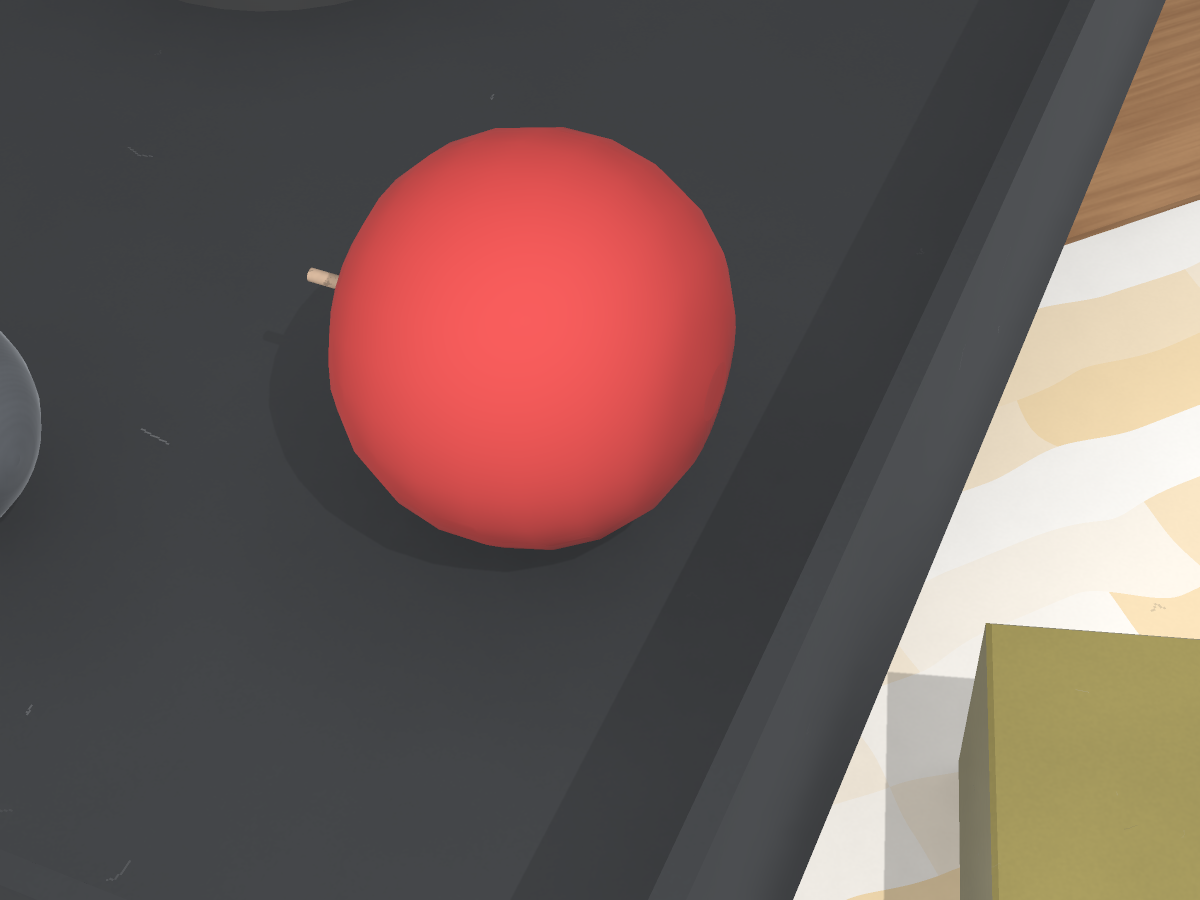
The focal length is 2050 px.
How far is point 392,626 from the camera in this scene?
0.355 meters

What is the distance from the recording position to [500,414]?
318 millimetres

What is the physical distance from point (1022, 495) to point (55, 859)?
18.2 cm

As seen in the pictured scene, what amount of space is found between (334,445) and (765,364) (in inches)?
3.32

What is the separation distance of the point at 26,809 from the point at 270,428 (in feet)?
0.294

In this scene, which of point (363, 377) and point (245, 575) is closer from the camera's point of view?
point (363, 377)

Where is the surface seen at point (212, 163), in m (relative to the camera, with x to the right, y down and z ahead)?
(-0.084, -0.062, 0.442)

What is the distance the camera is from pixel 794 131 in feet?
1.466

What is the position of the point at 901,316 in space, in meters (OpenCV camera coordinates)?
(0.060, -0.026, 0.406)

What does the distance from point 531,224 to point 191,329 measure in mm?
113

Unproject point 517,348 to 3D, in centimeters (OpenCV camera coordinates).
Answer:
(-1.3, -1.6, 31.5)

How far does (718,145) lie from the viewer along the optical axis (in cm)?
44.4

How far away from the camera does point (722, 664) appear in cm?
34.8

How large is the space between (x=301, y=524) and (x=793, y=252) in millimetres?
119

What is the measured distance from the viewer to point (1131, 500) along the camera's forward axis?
1.241 ft

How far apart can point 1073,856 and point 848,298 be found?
6.09 inches

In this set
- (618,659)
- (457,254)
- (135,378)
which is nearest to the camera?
(457,254)

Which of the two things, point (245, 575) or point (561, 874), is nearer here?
point (561, 874)

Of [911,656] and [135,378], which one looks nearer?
[911,656]

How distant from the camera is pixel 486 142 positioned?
1.097ft

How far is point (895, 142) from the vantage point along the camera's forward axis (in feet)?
1.456

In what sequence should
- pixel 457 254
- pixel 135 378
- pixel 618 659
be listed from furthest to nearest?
pixel 135 378, pixel 618 659, pixel 457 254

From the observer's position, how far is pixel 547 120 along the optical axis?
451 millimetres
